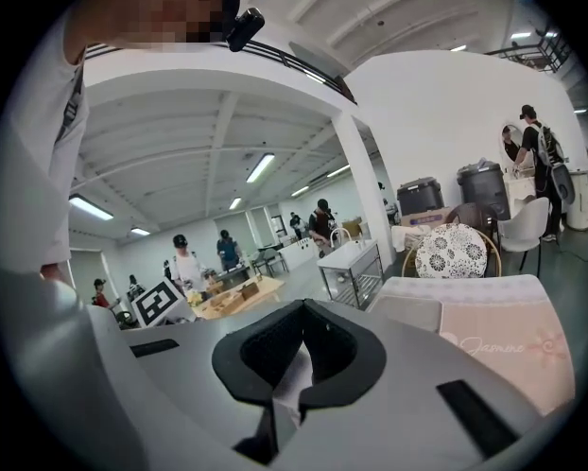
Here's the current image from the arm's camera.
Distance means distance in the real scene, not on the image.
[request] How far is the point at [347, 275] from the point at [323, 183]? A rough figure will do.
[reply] Around 11 ft
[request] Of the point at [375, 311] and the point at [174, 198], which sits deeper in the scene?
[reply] The point at [174, 198]
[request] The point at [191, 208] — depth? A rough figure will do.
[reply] Around 13 ft
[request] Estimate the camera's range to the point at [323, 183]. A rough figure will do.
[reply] Around 15 ft
